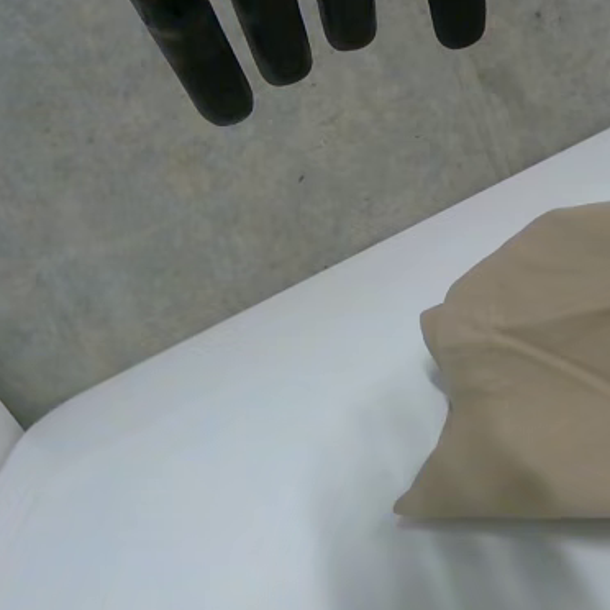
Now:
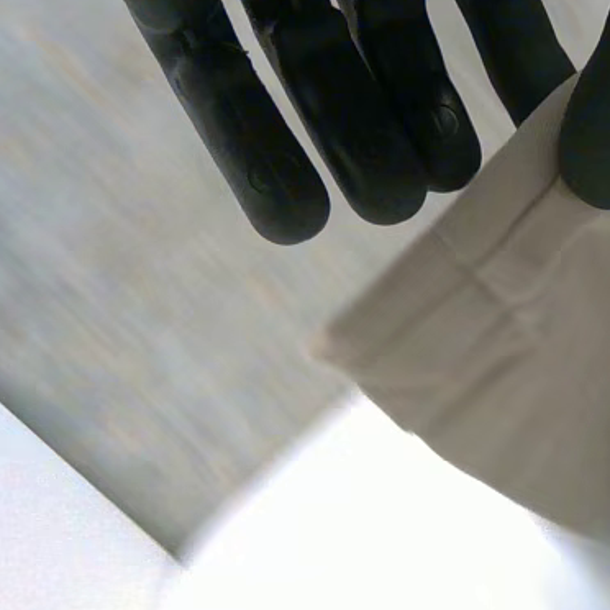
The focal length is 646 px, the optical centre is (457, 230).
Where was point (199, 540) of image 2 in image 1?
[53, 414]
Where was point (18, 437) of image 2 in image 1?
out of view
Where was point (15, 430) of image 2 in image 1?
out of view
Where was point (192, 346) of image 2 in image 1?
[94, 216]
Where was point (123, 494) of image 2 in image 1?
out of view
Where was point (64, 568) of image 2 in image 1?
out of view
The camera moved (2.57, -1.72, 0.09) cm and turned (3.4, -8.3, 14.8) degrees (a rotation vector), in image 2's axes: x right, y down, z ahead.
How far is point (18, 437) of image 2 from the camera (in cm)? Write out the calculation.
Same point in image 1: out of view, so can't triangulate
Estimated depth: about 61.4 cm
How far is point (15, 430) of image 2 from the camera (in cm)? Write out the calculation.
Same point in image 1: out of view, so can't triangulate
Estimated depth: about 61.7 cm
